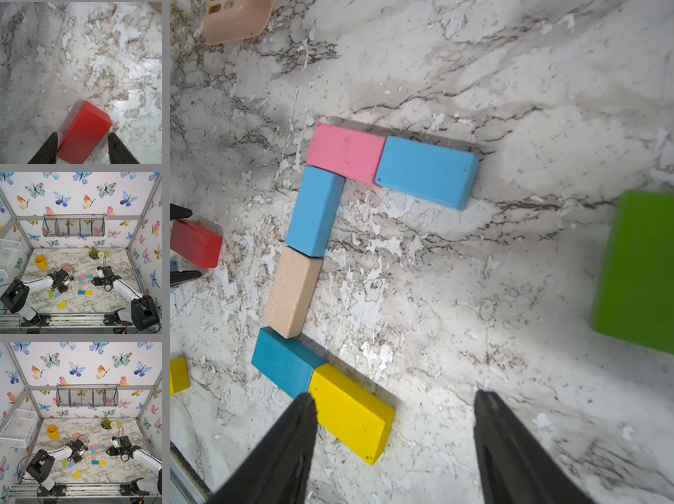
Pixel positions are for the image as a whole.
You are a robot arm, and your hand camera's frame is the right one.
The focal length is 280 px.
1. For a two-finger grasp, how wide is the spare red block at x=195, y=243?
0.036 metres
2. Depth of the green block at x=653, y=270 from the viewer?
0.118 metres
3. How far does the spare red block at x=195, y=243 lie from the point of view of this shot?
0.265 metres
4. How distant is the green block at x=653, y=270 from the spare red block at x=195, y=243?
0.327 metres
